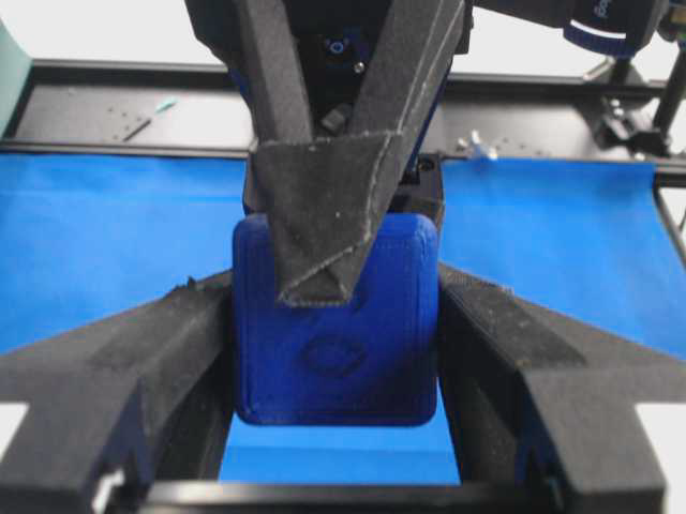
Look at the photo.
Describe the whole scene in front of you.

Dark gripper fingers reach in from both sides around a blue block, while another dark two-pronged part comes down from above and overlaps the block. Below and behind them is a bright blue surface. At the back is a dark-framed strip with a few small items on it, and part of a dark arm-like device is at the upper right.

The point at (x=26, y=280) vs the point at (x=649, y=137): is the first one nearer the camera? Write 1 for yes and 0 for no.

1

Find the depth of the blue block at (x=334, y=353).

About 0.137 m.

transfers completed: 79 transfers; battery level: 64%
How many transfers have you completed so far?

79 transfers

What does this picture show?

It shows a blue block held between dark gripper fingers above a bright blue surface, with another dark robot part in front of it.

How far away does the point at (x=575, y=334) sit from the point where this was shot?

About 0.106 m.

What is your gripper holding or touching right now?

It is holding a blue block.

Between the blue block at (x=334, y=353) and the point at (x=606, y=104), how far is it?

About 0.757 m.

